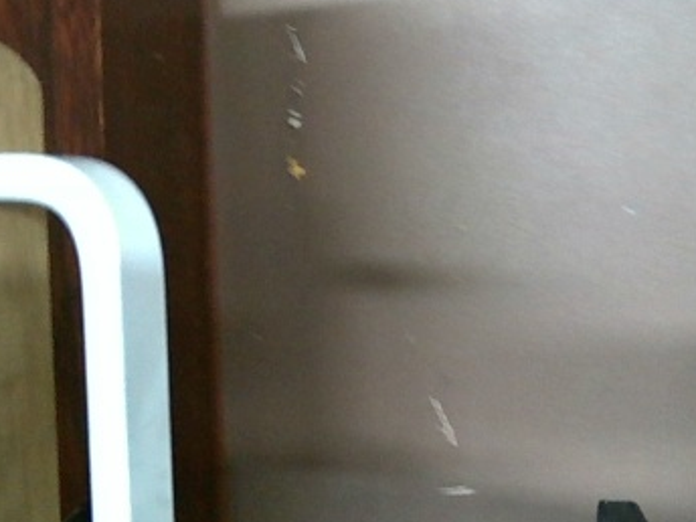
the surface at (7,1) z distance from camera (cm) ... 15.8
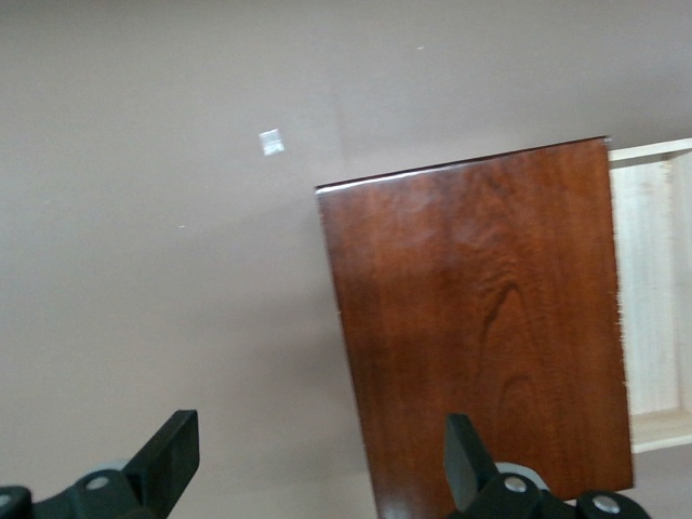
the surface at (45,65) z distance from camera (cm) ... 53.3
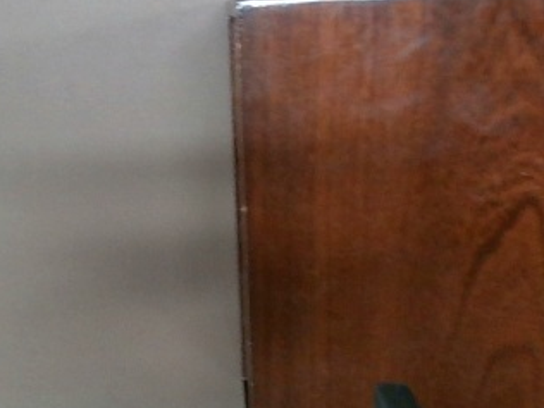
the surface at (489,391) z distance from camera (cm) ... 40.8
